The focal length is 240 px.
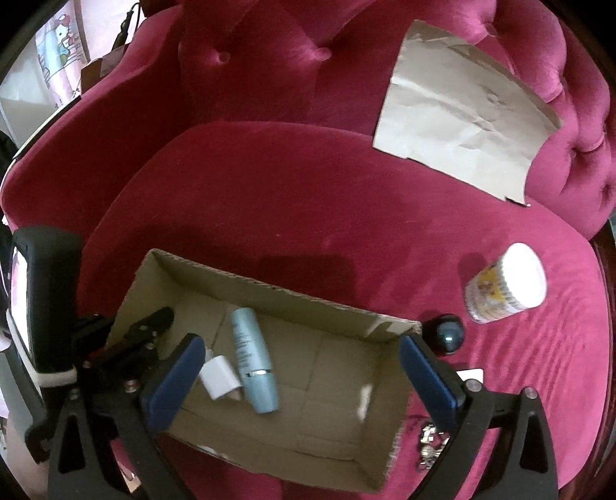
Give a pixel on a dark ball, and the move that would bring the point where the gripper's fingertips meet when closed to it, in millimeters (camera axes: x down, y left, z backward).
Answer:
(448, 333), offset (19, -117, -33)

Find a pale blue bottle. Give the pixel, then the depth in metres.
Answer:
(254, 365), 0.163 metres

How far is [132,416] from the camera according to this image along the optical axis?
4.8 centimetres

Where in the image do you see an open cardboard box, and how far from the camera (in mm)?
(285, 292), 148 mm

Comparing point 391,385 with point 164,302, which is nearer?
point 391,385

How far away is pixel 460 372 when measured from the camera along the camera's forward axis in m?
0.162

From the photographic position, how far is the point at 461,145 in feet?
0.931

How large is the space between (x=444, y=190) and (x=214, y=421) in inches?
15.09

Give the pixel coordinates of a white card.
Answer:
(471, 374)

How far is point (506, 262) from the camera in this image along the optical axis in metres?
0.145

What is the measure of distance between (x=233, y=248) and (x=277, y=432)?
7.20 inches

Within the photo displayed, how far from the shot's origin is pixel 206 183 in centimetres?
28.6

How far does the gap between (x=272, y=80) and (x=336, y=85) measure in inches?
4.36

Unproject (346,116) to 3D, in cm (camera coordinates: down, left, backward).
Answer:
(-25.3, -7.1, -33.7)

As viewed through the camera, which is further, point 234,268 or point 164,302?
point 234,268

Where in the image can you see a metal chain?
[431,442]

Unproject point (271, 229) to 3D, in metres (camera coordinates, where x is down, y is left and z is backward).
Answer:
(-0.039, 0.035, -0.249)

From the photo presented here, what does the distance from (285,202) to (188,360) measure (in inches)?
8.46

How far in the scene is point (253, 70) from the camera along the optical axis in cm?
29.8

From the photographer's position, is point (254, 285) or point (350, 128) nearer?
point (254, 285)

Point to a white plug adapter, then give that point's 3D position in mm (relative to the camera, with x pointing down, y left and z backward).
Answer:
[219, 377], at (83, 63, -155)

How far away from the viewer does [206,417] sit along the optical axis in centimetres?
16.1

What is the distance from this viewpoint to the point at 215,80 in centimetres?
31.9
